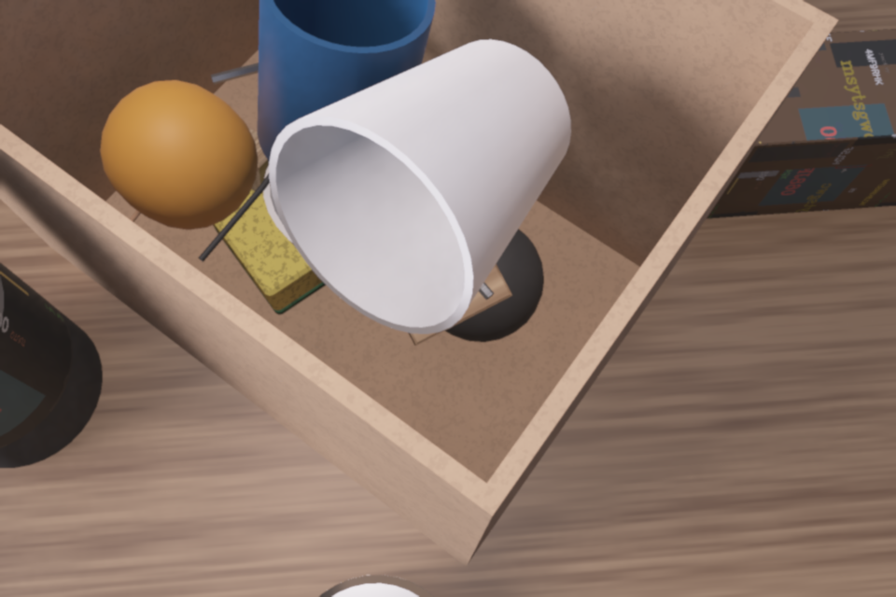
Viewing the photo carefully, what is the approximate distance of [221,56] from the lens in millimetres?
503

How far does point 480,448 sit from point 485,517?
21.5 centimetres

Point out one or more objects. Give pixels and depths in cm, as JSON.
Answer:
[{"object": "cup", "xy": [384, 215], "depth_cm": 32.0}]

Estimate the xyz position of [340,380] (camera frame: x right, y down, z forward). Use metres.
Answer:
(-0.030, 0.023, 0.228)

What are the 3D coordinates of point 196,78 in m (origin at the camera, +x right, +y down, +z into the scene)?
(-0.151, -0.132, 0.495)

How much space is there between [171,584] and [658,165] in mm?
317

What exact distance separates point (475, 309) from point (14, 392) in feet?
0.70

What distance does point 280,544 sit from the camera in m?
0.42

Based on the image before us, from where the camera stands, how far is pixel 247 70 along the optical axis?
0.45m

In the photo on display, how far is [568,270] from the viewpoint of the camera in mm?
477

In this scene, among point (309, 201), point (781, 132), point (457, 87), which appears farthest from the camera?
point (781, 132)

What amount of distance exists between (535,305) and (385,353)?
0.09 metres

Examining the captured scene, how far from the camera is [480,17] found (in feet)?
1.26

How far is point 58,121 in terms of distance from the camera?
1.380ft

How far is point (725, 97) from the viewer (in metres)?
0.33

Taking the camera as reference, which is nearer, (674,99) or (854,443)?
(674,99)

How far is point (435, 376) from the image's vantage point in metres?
0.45

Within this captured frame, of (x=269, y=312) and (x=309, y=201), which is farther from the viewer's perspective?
(x=269, y=312)
